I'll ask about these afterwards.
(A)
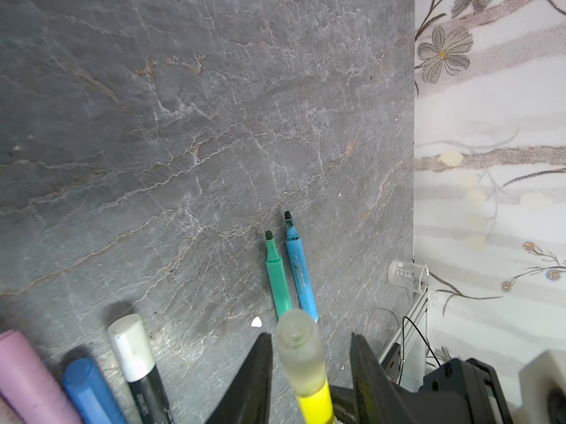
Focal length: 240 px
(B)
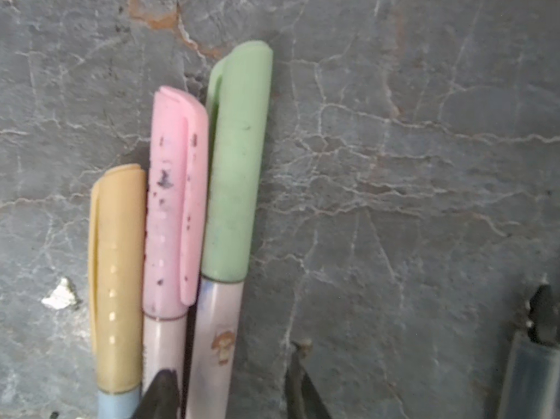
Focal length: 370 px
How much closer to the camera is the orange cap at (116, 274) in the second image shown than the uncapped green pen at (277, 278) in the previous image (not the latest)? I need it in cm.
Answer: 11.0
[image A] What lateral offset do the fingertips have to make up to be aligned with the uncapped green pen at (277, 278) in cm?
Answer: left: 2.9
